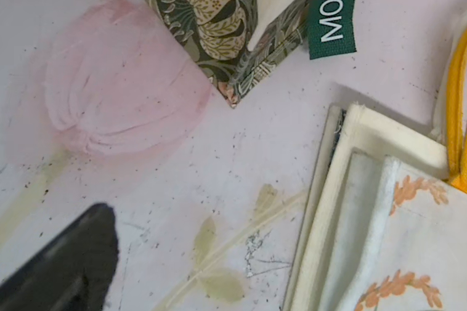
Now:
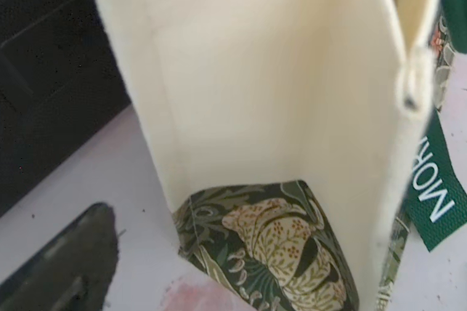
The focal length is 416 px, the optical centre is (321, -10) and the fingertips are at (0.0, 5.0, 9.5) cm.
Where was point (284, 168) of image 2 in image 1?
out of view
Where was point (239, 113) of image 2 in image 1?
out of view
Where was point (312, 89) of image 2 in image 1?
out of view
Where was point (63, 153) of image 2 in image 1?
out of view
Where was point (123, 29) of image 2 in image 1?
out of view
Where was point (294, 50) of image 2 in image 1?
out of view
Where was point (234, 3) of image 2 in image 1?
out of view
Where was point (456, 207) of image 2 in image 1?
[343, 40]
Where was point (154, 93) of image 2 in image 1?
out of view
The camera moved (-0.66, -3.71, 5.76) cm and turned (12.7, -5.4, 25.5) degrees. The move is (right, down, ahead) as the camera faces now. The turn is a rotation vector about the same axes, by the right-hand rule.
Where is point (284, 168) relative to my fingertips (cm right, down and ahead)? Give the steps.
Same point in image 1: out of view, so can't triangulate
Depth ≈ 19.2 cm
Right of the camera ≈ -1.7 cm
Down from the camera ≈ 7.7 cm
Offset = (right, down, depth) - fingertips = (-1.7, 7.7, 19.2) - (0.0, 5.0, 9.5) = (-1.7, 2.7, 9.7) cm
If I closed now, would that point be between the fingertips? no
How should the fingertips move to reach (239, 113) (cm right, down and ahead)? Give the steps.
Same point in image 1: out of view, so can't triangulate
Depth ≈ 14.6 cm
Right of the camera ≈ -2.8 cm
Down from the camera ≈ 4.0 cm
Offset = (right, down, depth) - fingertips = (-2.8, 4.0, 14.6) - (0.0, 5.0, 9.5) = (-2.8, -1.0, 5.1) cm
If I closed now, would that point be between the fingertips? no
